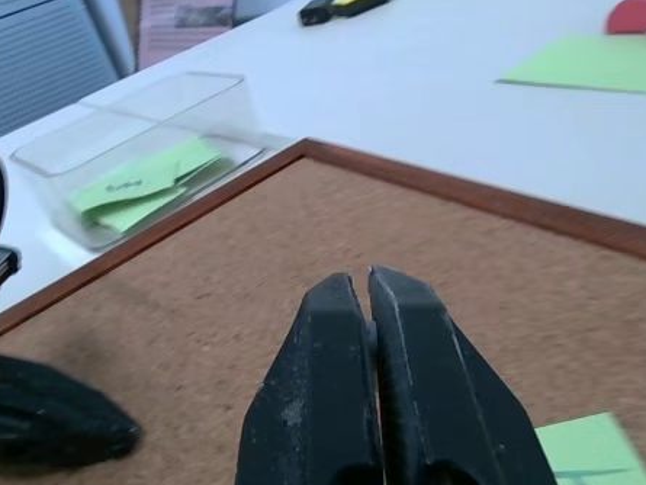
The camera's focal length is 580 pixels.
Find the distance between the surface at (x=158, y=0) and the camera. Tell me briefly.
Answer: That's 1063 mm.
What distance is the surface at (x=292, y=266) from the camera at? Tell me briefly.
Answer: It's 265 mm away.
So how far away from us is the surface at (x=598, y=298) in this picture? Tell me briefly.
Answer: Somewhere near 205 mm.
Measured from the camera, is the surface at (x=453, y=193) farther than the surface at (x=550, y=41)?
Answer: No.
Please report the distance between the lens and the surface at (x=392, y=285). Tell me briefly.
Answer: It's 87 mm away.
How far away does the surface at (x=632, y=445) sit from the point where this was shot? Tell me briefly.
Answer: 159 mm from the camera.
